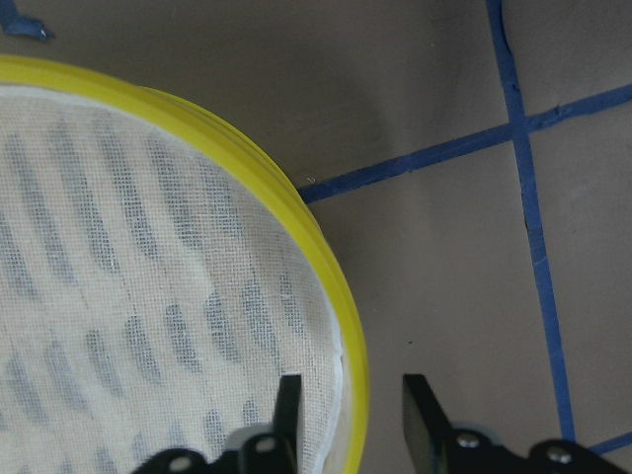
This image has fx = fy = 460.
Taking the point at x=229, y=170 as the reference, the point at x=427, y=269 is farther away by 5.8 inches.
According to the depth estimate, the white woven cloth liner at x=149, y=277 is 6.7 inches from the camera.
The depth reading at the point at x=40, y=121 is 5.9 inches.
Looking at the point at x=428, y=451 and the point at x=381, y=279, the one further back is the point at x=381, y=279.
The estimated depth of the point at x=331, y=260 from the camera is 5.7 inches.
